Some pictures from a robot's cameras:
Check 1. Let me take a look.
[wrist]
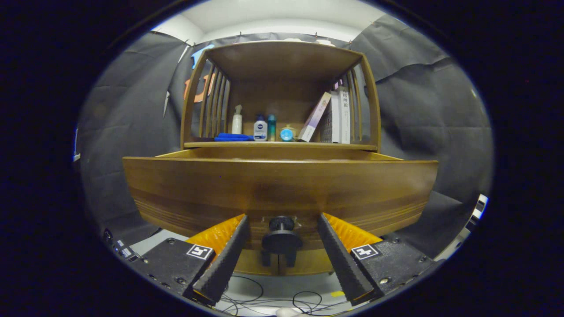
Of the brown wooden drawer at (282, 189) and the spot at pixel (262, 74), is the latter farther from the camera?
yes

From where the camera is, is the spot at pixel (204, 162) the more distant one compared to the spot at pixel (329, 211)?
no

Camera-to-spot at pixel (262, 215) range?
14.3 centimeters

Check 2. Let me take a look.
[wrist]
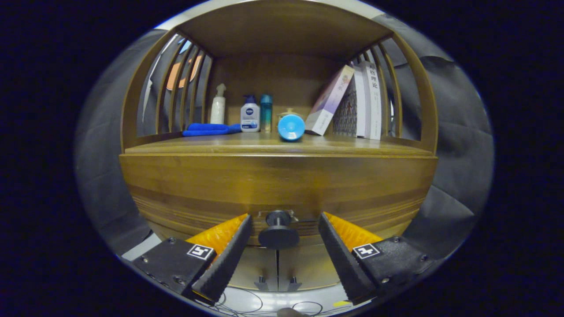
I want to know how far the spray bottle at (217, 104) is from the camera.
43.6 centimeters

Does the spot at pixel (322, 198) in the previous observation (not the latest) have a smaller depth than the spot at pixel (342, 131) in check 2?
yes

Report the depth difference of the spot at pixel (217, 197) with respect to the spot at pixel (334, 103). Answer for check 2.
-18.8 centimeters

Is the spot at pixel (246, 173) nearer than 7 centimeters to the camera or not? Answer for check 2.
no

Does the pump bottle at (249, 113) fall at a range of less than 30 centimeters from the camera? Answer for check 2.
no

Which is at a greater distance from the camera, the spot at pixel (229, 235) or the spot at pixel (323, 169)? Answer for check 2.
the spot at pixel (323, 169)

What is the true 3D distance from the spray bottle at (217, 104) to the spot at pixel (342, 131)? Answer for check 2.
44.6 centimeters

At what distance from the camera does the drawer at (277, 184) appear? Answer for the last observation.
12.8 centimeters

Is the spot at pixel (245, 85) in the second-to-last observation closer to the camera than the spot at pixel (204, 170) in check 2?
no

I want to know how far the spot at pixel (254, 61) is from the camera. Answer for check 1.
42.3 centimeters

